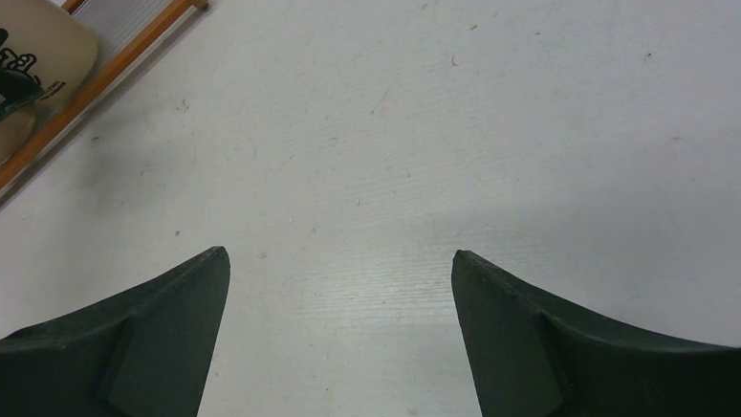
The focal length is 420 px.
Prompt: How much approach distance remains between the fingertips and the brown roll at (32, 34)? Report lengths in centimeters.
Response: 29.7

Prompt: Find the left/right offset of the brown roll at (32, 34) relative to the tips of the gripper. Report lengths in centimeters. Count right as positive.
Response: -29.9

